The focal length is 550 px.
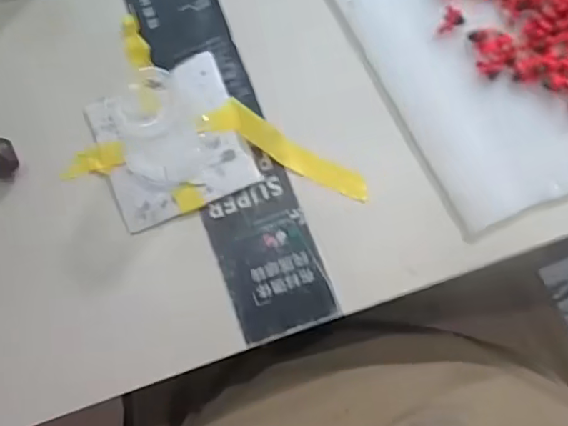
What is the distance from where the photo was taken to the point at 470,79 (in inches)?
13.81

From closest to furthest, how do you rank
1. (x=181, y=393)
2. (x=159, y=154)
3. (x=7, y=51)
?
1. (x=159, y=154)
2. (x=7, y=51)
3. (x=181, y=393)

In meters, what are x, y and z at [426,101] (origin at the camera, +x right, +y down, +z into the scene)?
(0.083, -0.065, 0.352)

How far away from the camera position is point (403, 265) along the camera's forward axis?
0.34 metres

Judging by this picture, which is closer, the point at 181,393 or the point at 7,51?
the point at 7,51

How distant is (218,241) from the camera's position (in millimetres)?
340

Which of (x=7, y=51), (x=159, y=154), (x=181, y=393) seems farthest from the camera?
(x=181, y=393)

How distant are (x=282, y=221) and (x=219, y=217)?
0.129ft

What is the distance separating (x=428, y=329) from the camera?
414mm

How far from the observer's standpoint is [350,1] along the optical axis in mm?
367

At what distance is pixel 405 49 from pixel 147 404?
333 mm

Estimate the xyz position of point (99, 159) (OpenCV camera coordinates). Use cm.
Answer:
(-12.1, -3.5, 35.0)

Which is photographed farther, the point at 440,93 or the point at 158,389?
the point at 158,389

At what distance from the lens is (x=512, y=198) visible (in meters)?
0.34

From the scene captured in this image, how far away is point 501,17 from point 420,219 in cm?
12.8

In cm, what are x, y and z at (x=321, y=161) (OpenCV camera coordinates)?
(2.2, -3.1, 34.9)

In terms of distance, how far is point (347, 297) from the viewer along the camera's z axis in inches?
13.10

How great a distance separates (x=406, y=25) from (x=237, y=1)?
0.11 meters

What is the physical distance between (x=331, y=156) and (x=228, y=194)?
0.07 m

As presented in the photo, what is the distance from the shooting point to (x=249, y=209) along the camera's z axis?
34.3cm

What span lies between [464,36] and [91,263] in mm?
269

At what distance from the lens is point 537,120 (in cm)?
34.4

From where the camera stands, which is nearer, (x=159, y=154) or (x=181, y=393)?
(x=159, y=154)
